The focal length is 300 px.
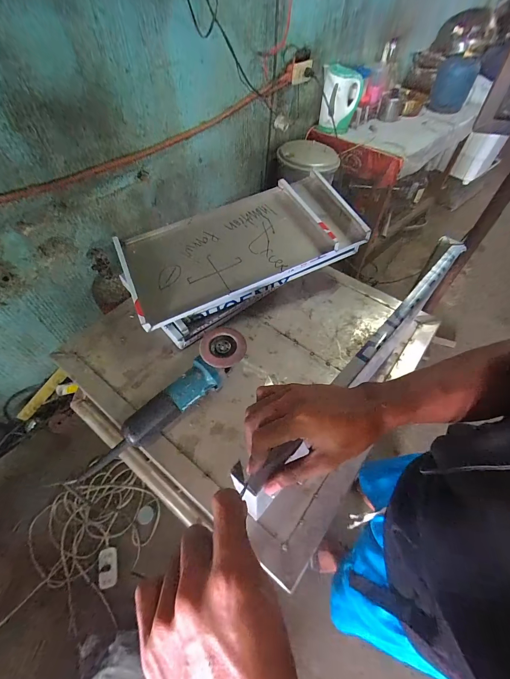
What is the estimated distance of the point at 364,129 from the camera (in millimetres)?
1501

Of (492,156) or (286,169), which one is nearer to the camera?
(286,169)

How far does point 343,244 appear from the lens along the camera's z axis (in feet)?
2.438

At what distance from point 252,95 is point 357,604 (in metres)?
1.549

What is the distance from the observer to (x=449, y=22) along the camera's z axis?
5.459ft

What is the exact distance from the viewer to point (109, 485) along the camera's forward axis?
122.9 centimetres

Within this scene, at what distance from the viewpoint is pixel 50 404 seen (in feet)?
4.316

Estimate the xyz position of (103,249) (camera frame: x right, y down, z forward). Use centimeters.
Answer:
(-57.8, -34.3, 114.3)

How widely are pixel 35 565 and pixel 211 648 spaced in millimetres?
1343

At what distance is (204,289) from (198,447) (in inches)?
14.36

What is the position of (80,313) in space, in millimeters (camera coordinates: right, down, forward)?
(-733, -111, 1260)

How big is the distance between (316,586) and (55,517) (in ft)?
3.323

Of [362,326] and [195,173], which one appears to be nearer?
[362,326]

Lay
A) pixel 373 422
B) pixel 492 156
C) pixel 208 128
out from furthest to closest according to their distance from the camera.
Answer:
pixel 492 156, pixel 208 128, pixel 373 422

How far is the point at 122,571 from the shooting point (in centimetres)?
107.2

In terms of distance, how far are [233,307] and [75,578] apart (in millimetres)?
1132

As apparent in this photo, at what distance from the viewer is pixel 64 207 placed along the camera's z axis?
38.94 inches

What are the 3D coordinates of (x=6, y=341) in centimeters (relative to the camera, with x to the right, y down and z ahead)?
(-92.3, 0.8, 111.4)

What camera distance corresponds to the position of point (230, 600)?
172mm

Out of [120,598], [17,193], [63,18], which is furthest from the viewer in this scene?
[120,598]

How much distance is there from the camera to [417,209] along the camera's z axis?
1.992 m

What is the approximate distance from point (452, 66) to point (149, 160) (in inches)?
59.35

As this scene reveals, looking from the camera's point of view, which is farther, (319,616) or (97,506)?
(97,506)
